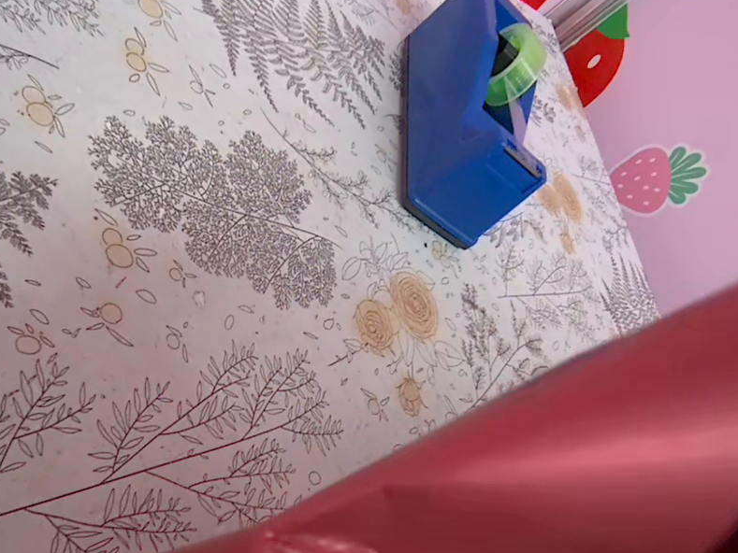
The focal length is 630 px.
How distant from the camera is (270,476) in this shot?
248 mm

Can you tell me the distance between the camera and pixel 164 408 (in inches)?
8.90

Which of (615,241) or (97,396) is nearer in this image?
(97,396)

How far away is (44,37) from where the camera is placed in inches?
10.06

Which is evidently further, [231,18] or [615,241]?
[615,241]

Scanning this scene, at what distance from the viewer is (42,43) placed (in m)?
0.253

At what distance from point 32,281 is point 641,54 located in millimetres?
724

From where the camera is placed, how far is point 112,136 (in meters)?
0.260

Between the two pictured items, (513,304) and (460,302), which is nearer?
(460,302)

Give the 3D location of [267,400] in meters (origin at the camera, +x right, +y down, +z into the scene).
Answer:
(-0.045, 0.051, 0.263)

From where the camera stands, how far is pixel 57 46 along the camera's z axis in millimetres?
259

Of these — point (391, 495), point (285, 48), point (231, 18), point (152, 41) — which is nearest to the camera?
point (391, 495)

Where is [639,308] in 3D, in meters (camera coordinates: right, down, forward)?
(0.242, 0.033, 0.620)

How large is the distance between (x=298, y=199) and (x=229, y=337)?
3.75 inches

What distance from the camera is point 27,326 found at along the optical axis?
20.1cm

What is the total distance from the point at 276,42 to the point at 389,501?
0.326 meters

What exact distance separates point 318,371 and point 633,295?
1.394 ft

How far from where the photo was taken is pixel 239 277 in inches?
11.02

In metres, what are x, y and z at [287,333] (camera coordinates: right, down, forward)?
(-0.040, 0.026, 0.287)

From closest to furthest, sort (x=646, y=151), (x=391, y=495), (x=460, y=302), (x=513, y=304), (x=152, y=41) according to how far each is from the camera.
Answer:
(x=391, y=495), (x=152, y=41), (x=460, y=302), (x=513, y=304), (x=646, y=151)

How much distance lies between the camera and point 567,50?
2.700 feet

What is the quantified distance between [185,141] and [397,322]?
143 mm

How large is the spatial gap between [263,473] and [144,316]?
7.6 cm
